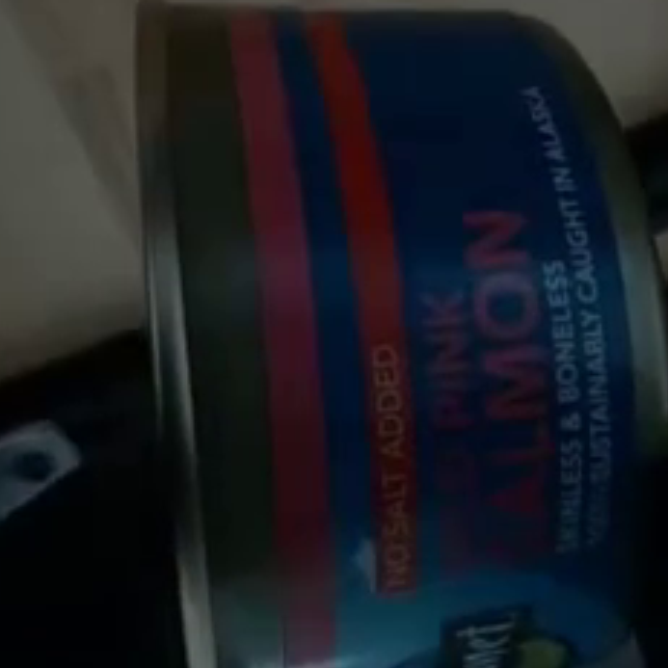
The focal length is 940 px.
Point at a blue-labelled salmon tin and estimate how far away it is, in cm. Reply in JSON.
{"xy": [403, 264], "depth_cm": 7.7}
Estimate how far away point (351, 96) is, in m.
0.086
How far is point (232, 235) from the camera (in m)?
0.076
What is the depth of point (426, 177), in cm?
8.2
